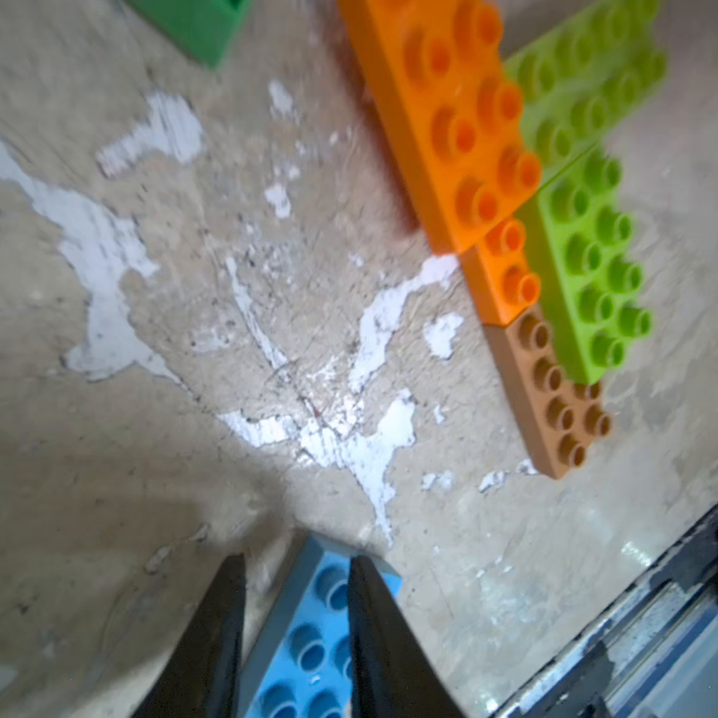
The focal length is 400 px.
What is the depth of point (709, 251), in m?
0.189
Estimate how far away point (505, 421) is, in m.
0.145
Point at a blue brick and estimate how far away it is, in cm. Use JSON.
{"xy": [300, 669], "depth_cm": 10.7}
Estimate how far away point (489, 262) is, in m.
0.119
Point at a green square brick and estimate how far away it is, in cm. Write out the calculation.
Location: (578, 235)
Edge pixels: (563, 171), (612, 369)
Size in pixels = sqrt((612 - 563)^2 + (369 - 171)^2) = 204 px
Actual size: about 6.2 cm
Depth = focal length * actual size / size in pixels = 400 * 6.2 / 204 = 12.2 cm
